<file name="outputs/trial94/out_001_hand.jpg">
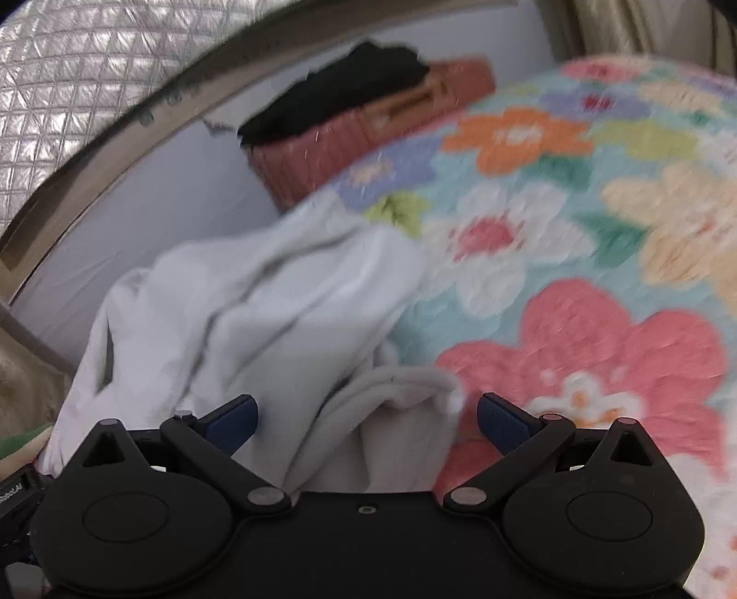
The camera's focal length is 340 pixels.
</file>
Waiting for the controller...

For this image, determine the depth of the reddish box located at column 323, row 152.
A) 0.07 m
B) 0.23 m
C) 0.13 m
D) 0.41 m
D) 0.41 m
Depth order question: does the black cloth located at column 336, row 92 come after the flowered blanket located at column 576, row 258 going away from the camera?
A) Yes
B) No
A) Yes
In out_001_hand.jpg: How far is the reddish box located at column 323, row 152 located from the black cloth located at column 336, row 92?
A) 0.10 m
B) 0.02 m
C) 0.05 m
A) 0.10 m
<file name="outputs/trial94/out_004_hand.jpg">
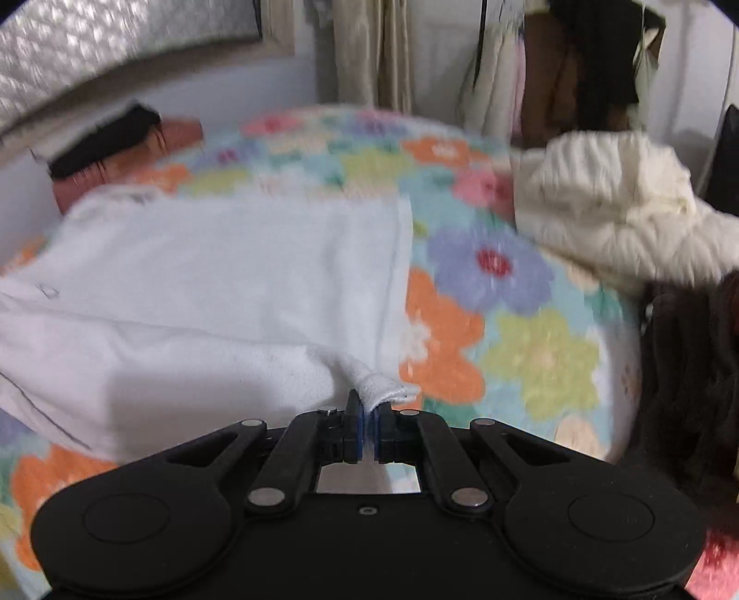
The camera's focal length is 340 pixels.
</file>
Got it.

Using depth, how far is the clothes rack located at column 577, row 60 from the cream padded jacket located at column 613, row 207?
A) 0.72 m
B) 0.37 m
A) 0.72 m
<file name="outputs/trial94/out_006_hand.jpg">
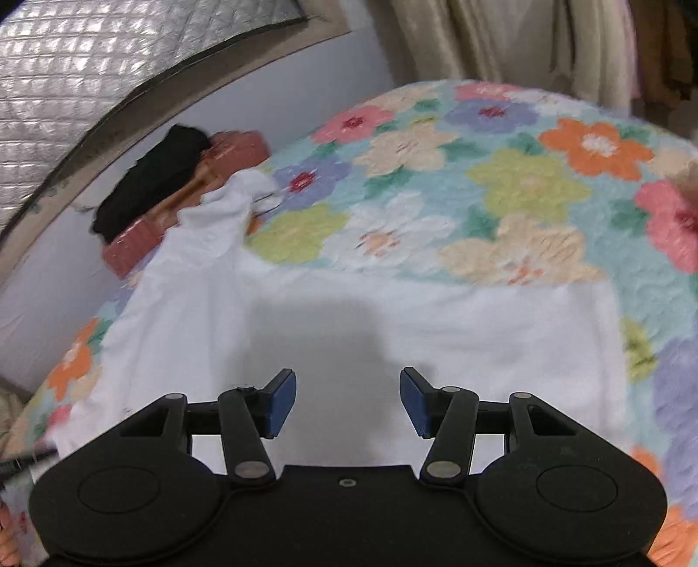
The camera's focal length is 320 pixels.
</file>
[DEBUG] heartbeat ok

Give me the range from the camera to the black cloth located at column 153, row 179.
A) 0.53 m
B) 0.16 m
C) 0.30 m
A) 0.53 m
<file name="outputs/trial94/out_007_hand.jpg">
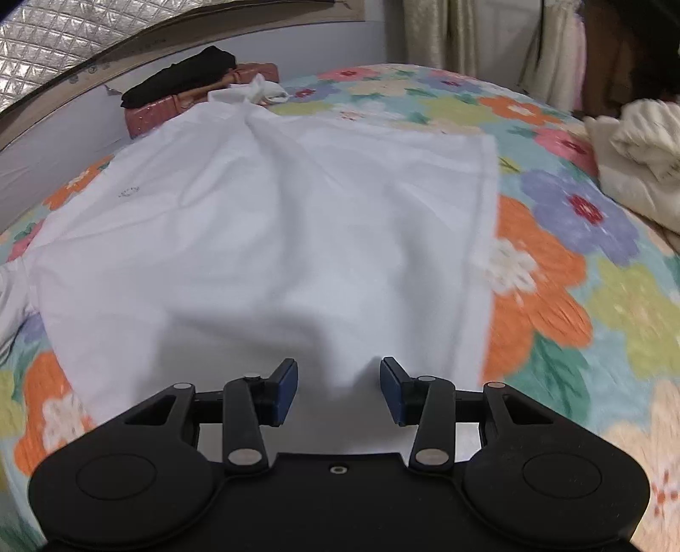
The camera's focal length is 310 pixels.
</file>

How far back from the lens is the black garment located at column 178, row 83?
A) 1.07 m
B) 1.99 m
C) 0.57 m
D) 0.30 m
C) 0.57 m
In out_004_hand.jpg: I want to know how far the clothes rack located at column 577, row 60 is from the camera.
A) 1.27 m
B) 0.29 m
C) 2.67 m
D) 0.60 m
D) 0.60 m
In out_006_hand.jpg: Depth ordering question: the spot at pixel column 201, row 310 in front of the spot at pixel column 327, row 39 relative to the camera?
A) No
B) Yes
B) Yes
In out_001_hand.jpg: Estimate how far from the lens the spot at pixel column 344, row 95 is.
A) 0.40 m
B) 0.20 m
A) 0.40 m
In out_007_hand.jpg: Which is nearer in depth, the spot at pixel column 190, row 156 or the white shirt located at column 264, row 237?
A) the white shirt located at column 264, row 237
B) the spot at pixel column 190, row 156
A) the white shirt located at column 264, row 237
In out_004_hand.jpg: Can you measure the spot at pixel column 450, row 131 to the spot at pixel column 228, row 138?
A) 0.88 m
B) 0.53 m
B) 0.53 m
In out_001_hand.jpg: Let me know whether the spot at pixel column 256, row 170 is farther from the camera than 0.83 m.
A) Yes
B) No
B) No
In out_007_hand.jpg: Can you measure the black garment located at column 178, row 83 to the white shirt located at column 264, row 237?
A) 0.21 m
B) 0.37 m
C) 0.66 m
C) 0.66 m
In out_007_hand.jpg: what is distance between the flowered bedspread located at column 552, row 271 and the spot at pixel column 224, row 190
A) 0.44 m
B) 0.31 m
B) 0.31 m
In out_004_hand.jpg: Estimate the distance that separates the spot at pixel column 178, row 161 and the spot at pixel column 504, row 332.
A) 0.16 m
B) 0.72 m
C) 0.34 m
B) 0.72 m
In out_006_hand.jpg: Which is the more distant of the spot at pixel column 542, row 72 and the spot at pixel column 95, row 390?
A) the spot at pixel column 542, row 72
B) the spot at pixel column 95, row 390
A) the spot at pixel column 542, row 72
